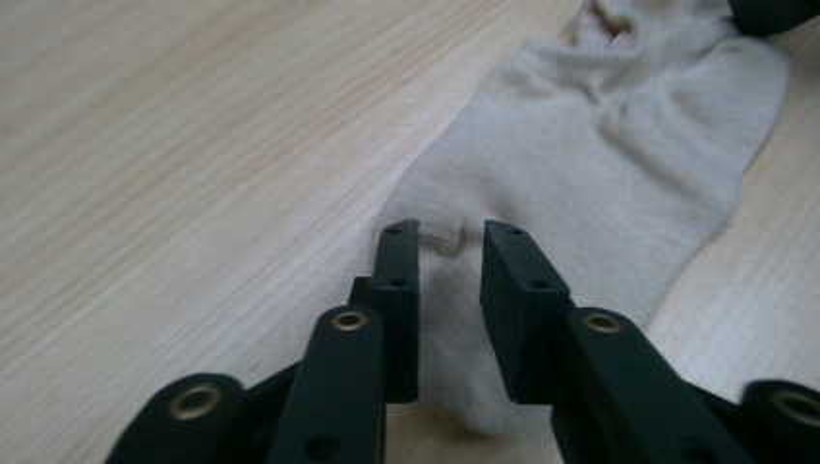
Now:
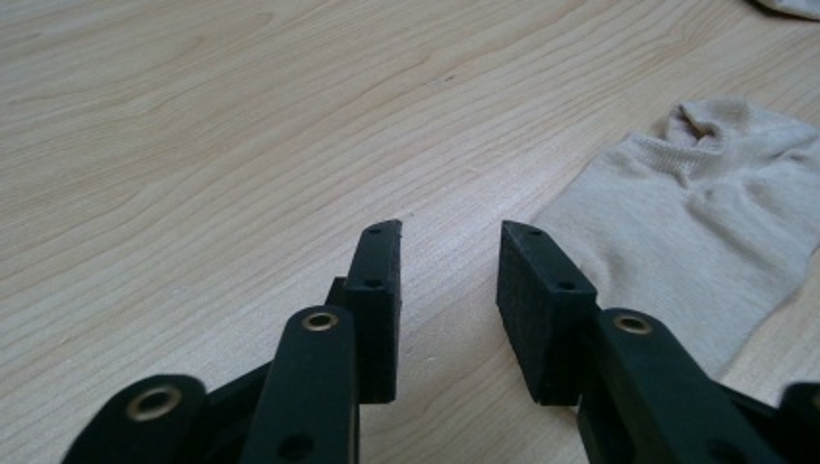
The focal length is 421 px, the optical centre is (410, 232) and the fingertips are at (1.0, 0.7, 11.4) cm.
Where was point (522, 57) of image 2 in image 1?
out of view
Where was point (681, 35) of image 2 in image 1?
out of view
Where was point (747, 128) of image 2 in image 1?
[674, 17]
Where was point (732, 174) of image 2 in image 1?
[653, 80]
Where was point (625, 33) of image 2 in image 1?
out of view
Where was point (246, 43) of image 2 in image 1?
out of view
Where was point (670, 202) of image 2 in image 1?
[578, 125]
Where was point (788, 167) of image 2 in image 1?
[720, 63]
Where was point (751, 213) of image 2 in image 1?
[675, 128]
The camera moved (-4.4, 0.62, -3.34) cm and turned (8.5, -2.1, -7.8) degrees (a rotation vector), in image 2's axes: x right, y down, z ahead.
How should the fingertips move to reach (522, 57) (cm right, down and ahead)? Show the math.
In image 1: out of view, so can't triangulate
Depth ≈ 23.1 cm
Right of the camera = (x - centre x) * depth / focal length = (522 - 410) * 23.1 / 421 = 6.1 cm
Down from the camera = (y - centre y) * depth / focal length = (57 - 232) * 23.1 / 421 = -9.6 cm
From the fingertips = (right, down, depth) - fingertips = (6.1, -9.6, 23.1) - (1.0, 0.7, 11.4) = (5.1, -10.3, 11.7) cm
Would the fingertips close on that exact spot? no
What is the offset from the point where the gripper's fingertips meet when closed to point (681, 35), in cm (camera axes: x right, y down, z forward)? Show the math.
In image 1: out of view, so can't triangulate
Depth ≈ 24.1 cm
Right of the camera ≈ 15.7 cm
Down from the camera ≈ -11.4 cm
From the fingertips = (right, down, depth) - fingertips = (15.7, -11.4, 24.1) - (1.0, 0.7, 11.4) = (14.7, -12.1, 12.7) cm
Would the fingertips close on that exact spot? no
